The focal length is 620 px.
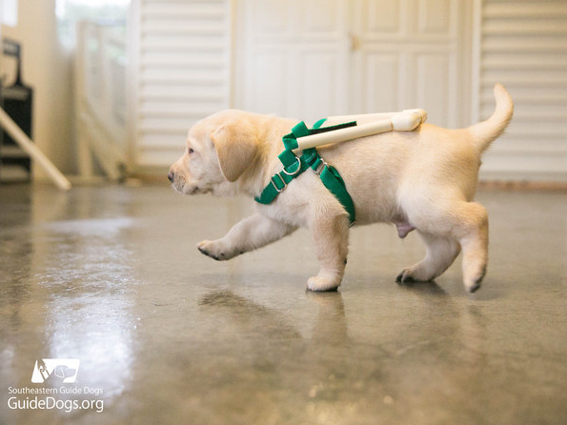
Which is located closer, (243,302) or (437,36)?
(243,302)

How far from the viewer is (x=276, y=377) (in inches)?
33.0

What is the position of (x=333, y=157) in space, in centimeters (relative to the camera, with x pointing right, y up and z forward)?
(12, 13, 145)

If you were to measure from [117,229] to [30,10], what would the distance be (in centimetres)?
511

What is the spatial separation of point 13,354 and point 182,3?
638cm

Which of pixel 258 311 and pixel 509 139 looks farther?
pixel 509 139

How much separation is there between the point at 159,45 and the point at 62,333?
623 cm

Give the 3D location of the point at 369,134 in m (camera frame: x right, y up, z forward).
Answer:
(0.20, 0.18, 1.46)

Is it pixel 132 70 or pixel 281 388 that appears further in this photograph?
pixel 132 70

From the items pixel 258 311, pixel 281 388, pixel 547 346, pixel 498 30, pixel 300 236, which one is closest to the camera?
pixel 281 388

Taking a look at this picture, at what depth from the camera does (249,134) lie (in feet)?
4.81

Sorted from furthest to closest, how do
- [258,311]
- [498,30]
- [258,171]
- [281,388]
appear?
[498,30] → [258,171] → [258,311] → [281,388]

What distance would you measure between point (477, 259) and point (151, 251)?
1.12 m

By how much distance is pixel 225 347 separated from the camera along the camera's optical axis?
38.4 inches

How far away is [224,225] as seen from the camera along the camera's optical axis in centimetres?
286

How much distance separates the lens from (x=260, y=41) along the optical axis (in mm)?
6733

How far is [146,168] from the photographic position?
705cm

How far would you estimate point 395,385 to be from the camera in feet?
2.68

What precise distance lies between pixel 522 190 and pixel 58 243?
5.40 m

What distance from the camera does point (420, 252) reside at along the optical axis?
2147 mm

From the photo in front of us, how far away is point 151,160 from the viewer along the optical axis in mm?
7016

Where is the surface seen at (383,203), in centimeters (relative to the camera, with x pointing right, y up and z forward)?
(24, 2, 146)

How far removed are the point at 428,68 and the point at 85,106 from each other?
13.3 ft
